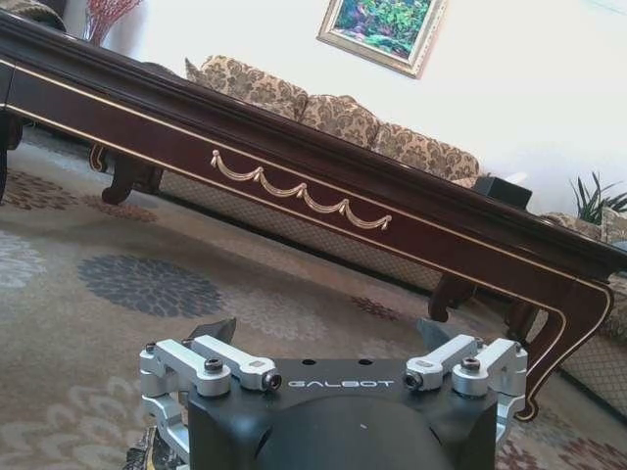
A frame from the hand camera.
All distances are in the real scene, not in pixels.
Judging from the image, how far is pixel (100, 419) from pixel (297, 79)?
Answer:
They're about 275 centimeters apart.
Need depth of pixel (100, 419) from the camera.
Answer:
Pixel (100, 419) sits about 52 centimeters away.
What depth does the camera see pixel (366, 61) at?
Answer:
The depth is 284 centimeters.
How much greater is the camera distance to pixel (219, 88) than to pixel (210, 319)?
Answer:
I'd say 158 centimeters.
